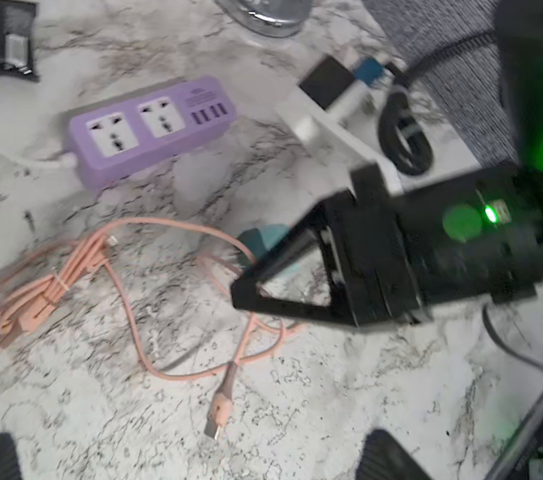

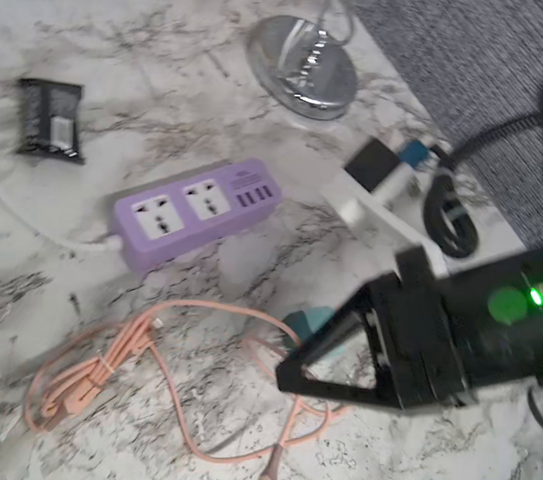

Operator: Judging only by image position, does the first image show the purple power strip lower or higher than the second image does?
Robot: higher
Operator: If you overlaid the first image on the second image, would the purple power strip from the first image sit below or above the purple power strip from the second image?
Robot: above
